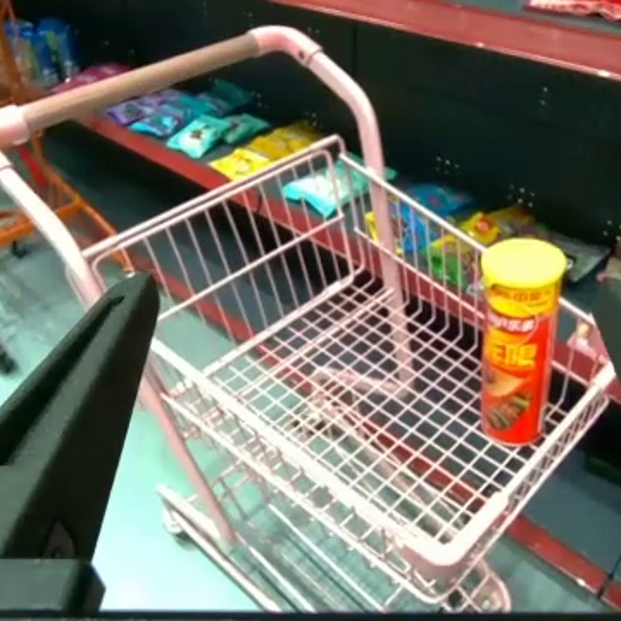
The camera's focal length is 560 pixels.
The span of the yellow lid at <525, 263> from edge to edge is 0.068 m.
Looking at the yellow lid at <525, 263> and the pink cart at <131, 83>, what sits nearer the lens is the yellow lid.
